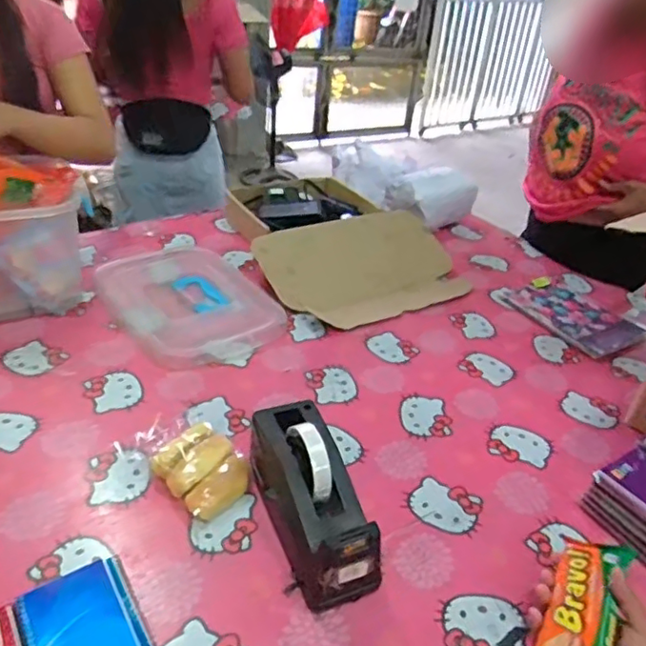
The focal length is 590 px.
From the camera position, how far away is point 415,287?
113.7 cm

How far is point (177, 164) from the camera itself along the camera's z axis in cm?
172.3

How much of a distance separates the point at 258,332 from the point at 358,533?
44.1 centimetres

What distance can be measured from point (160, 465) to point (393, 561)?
11.21 inches

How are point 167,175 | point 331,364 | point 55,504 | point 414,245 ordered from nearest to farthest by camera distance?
point 55,504 → point 331,364 → point 414,245 → point 167,175

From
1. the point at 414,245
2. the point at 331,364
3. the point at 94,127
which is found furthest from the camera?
the point at 414,245

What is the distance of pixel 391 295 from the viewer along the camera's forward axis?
3.649ft

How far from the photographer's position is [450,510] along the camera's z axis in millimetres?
696

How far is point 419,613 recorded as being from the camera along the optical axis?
0.590m

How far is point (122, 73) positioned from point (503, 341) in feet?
4.112

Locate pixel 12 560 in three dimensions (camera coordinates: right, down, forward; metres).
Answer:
(-0.312, 0.239, 0.594)

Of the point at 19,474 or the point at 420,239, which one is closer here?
the point at 19,474

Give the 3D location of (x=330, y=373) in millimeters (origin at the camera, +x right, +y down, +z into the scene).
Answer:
(11, 75, 889)

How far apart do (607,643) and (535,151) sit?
1013 mm

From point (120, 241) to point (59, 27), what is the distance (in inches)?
15.81

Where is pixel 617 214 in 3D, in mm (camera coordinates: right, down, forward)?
(572, -210, 1144)

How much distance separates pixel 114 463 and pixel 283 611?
267mm

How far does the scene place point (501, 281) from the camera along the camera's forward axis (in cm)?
118.2

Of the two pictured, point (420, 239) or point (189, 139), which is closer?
point (420, 239)

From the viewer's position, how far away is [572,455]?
80.7 centimetres

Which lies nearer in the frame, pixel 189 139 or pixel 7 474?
pixel 7 474

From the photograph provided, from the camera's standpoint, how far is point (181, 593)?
1.905 feet

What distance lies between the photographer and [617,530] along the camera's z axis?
68.1 centimetres
